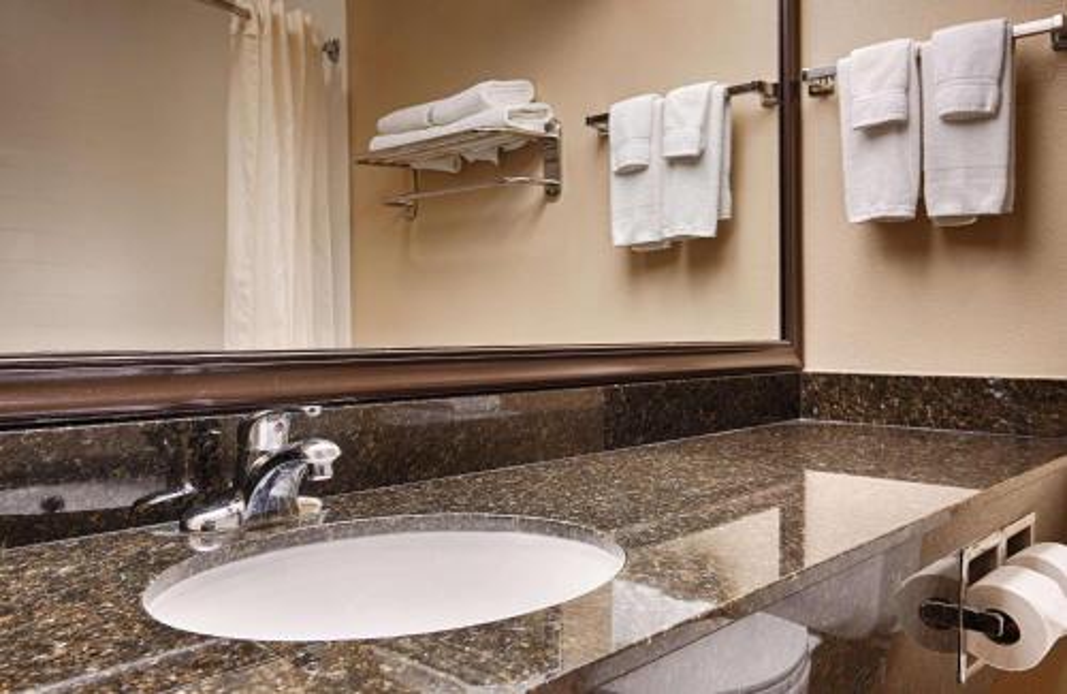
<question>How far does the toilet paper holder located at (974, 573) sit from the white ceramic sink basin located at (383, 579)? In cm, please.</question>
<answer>approximately 66.7 cm</answer>
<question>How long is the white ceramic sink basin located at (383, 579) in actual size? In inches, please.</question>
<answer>approximately 18.2 in</answer>
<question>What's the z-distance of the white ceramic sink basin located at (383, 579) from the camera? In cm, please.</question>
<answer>approximately 125.2 cm</answer>
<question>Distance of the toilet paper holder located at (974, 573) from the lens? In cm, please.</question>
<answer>approximately 143.4 cm</answer>
